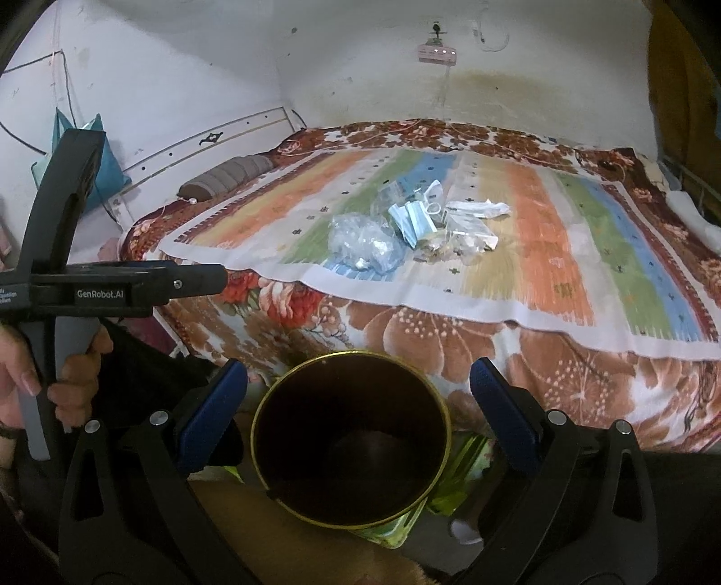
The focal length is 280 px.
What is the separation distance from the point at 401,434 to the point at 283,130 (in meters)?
1.644

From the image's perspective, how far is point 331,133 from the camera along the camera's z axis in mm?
1345

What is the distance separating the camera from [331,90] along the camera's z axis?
1299mm

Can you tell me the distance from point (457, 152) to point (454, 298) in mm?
825

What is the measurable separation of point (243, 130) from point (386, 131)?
29.89 inches

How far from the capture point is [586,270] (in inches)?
14.59

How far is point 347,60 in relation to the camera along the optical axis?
114.6 cm

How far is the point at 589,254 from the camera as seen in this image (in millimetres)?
404

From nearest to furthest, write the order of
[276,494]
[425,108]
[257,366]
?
1. [276,494]
2. [257,366]
3. [425,108]

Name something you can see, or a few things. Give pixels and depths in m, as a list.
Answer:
- power strip (437, 54): 0.938 m
- grey bolster (225, 178): 0.953 m

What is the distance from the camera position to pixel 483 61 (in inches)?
34.49

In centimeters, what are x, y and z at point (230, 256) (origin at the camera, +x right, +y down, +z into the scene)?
(-25.9, -5.6, 52.1)

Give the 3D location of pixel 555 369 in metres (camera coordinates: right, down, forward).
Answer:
(0.242, 0.104, 0.265)

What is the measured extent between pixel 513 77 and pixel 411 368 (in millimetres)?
1354

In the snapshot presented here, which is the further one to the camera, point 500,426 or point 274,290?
point 274,290

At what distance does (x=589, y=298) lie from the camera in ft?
1.050

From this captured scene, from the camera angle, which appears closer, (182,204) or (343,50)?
(182,204)

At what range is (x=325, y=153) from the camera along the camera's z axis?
1.160 meters
